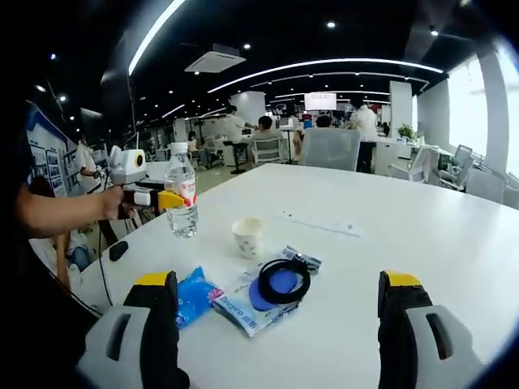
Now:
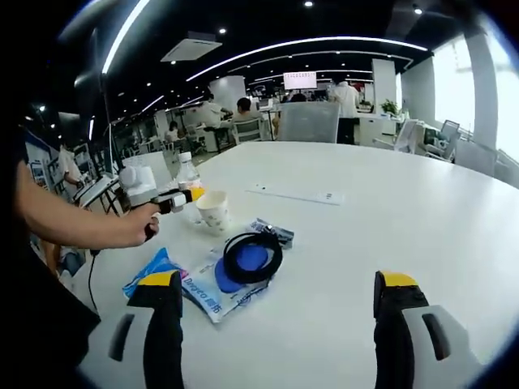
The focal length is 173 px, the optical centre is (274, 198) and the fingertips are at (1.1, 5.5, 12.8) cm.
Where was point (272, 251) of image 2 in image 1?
[301, 276]
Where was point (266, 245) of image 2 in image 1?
[295, 270]
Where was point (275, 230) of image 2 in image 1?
[304, 258]
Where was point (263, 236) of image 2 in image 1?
[294, 262]
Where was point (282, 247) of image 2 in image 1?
[310, 274]
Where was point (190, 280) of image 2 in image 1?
[225, 299]
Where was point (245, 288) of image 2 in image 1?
[277, 308]
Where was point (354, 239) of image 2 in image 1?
[372, 269]
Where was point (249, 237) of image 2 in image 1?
[281, 263]
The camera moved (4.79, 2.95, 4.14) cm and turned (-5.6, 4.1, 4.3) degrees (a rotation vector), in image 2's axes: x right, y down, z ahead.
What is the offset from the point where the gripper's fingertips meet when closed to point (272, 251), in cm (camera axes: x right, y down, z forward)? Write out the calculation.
Same point in image 1: (301, 276)
Lens distortion: too large to triangulate
Estimated depth ≈ 30.6 cm
Right of the camera ≈ -0.4 cm
Down from the camera ≈ 9.8 cm
Offset = (right, down, depth) - fingertips = (-0.4, 9.8, 30.6) - (1.1, 5.5, 12.8) = (-1.5, 4.3, 17.8) cm
Between the fingers? no
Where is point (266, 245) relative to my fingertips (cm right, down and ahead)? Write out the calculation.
Same point in image 1: (295, 270)
Lens distortion: too large to triangulate
Estimated depth ≈ 31.9 cm
Right of the camera ≈ -1.6 cm
Down from the camera ≈ 8.9 cm
Offset = (right, down, depth) - fingertips = (-1.6, 8.9, 31.9) - (1.1, 5.5, 12.8) = (-2.7, 3.4, 19.1) cm
Between the fingers? no
